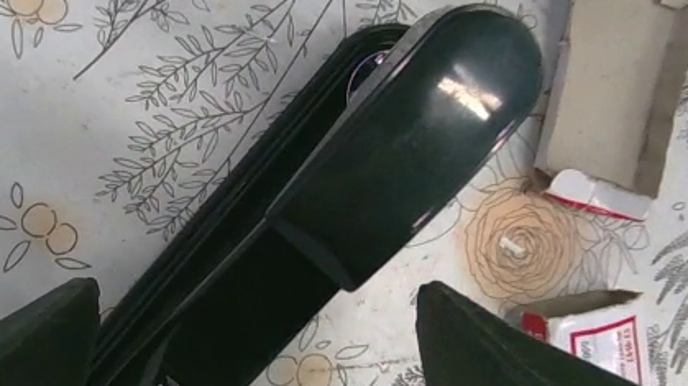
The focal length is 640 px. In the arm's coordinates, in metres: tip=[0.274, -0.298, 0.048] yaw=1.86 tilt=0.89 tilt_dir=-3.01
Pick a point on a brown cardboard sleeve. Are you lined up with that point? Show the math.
Brown cardboard sleeve: pixel (619, 55)
Spot straight below the gripper: (248, 287)
Error right in the picture ≈ 0.126 m
Error up in the picture ≈ 0.070 m
Picture right, in the arm's axes = (cos(yaw), sin(yaw)) = (cos(1.86), sin(1.86)) = (-0.285, 0.958)
Picture up, in the arm's axes = (-sin(yaw), cos(yaw)) = (-0.958, -0.285)
Move = error right × picture right + error up × picture up = 0.126 × (-0.285, 0.958) + 0.070 × (-0.958, -0.285) = (-0.103, 0.101) m
Goal = tip + move = (0.274, -0.298) + (-0.103, 0.101) = (0.171, -0.197) m
Length of the move = √((-0.103)² + 0.101²) = 0.144 m
Lined up (within 0.02 m)? 0.144 ≥ 0.02, so no
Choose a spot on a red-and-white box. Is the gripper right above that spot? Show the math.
Red-and-white box: pixel (595, 340)
Spot straight below the gripper: (248, 287)
Error right in the picture ≈ 0.106 m
Error up in the picture ≈ -0.019 m
Picture right, in the arm's axes = (cos(yaw), sin(yaw)) = (cos(1.86), sin(1.86)) = (-0.285, 0.958)
Picture up, in the arm's axes = (-sin(yaw), cos(yaw)) = (-0.958, -0.285)
Move = error right × picture right + error up × picture up = 0.106 × (-0.285, 0.958) + (-0.019) × (-0.958, -0.285) = (-0.012, 0.107) m
Goal = tip + move = (0.274, -0.298) + (-0.012, 0.107) = (0.262, -0.191) m
Length of the move = √((-0.012)² + 0.107²) = 0.108 m
Lined up (within 0.02 m)? 0.108 ≥ 0.02, so no
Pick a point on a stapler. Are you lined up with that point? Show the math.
Stapler: pixel (398, 160)
Spot straight below the gripper: (248, 287)
Error right in the picture ≈ 0.023 m
Error up in the picture ≈ 0.029 m
Picture right, in the arm's axes = (cos(yaw), sin(yaw)) = (cos(1.86), sin(1.86)) = (-0.285, 0.958)
Picture up, in the arm's axes = (-sin(yaw), cos(yaw)) = (-0.958, -0.285)
Move = error right × picture right + error up × picture up = 0.023 × (-0.285, 0.958) + 0.029 × (-0.958, -0.285) = (-0.034, 0.014) m
Goal = tip + move = (0.274, -0.298) + (-0.034, 0.014) = (0.240, -0.284) m
Length of the move = √((-0.034)² + 0.014²) = 0.037 m
Lined up (within 0.02 m)? 0.037 ≥ 0.02, so no
